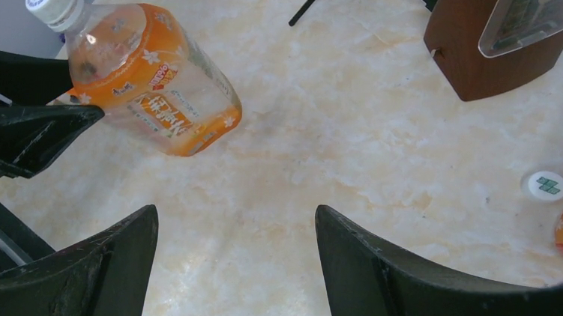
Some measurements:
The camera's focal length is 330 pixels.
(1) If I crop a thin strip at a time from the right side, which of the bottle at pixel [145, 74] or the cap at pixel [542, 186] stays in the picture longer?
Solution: the bottle
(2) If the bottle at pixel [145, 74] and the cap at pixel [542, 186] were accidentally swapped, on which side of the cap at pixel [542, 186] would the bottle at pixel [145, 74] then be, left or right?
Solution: right
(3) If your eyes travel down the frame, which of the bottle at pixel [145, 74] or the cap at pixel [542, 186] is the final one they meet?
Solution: the cap
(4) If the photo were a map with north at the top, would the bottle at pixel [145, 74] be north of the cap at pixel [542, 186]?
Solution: yes
